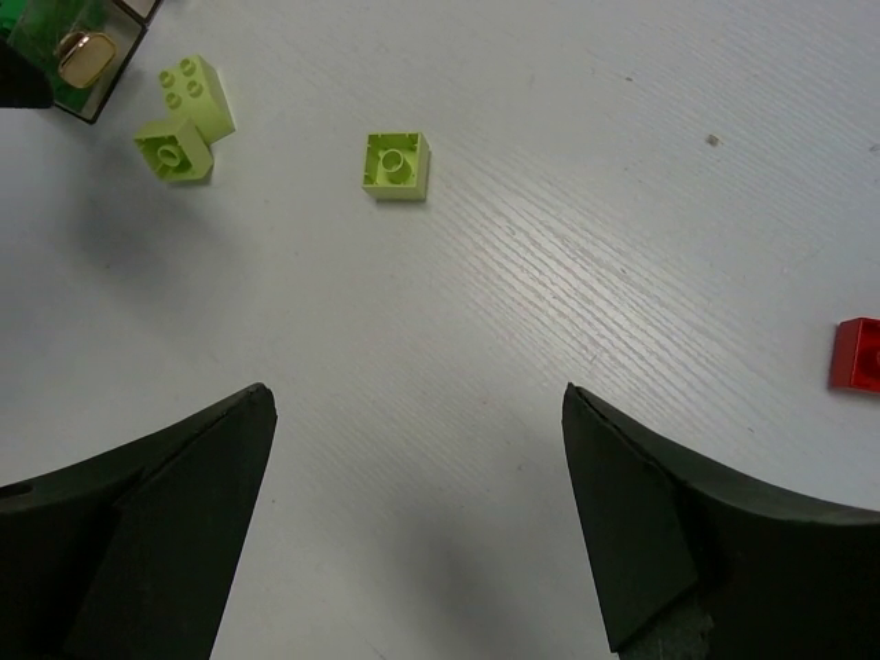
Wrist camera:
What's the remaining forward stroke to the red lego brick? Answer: 0.070 metres
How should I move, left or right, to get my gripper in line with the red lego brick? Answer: right
